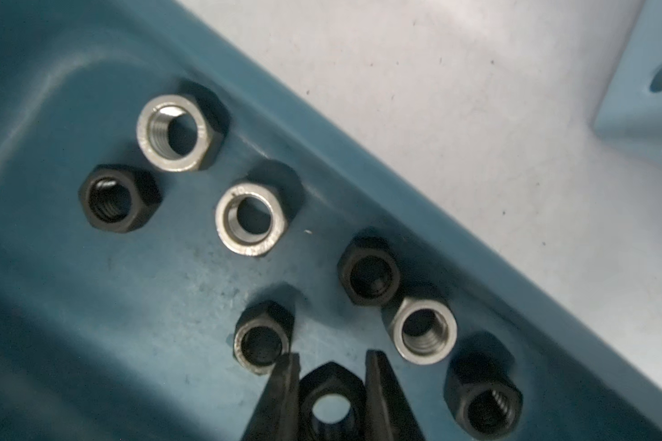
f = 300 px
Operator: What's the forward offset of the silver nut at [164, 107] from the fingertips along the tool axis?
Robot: around 3.8 centimetres
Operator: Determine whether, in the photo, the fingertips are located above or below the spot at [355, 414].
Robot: above
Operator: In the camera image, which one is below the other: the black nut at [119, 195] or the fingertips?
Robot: the fingertips
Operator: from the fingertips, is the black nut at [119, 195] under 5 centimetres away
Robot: no
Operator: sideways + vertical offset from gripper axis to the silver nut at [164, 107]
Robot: left 5.6 centimetres and up 6.8 centimetres
